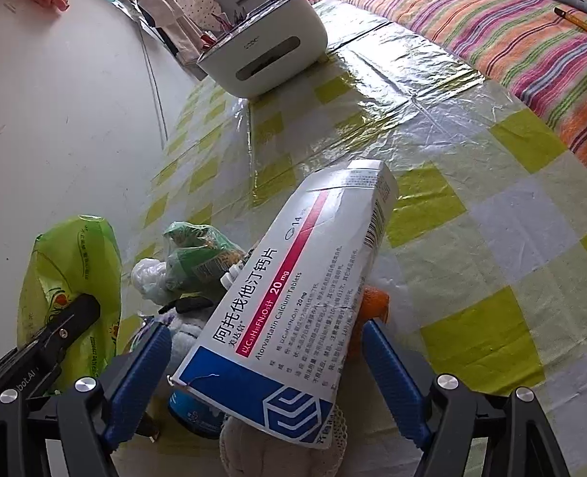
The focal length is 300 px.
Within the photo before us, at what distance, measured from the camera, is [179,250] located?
235mm

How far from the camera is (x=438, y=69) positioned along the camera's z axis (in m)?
0.252

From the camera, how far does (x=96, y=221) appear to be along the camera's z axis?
160 mm

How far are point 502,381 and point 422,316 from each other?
6.1 centimetres

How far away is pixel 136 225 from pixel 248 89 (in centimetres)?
30.5

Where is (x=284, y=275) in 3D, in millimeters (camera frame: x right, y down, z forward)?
(-4, 18, 140)

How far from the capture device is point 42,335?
10.0 centimetres

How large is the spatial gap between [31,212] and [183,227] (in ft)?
1.761

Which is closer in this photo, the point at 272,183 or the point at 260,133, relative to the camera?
the point at 272,183

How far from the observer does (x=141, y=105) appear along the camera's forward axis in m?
0.941

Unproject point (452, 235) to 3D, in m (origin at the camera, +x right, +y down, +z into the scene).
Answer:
(0.098, -0.002, 0.165)

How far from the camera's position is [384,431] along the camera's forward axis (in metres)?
0.126

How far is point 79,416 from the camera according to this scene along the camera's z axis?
2.02 inches

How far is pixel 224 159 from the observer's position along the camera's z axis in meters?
0.404

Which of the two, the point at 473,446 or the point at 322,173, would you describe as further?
the point at 322,173

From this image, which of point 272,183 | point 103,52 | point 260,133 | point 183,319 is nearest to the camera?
point 183,319

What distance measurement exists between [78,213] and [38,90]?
0.427 meters

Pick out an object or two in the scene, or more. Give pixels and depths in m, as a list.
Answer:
- crumpled green wrapper (198, 259): 0.231 m
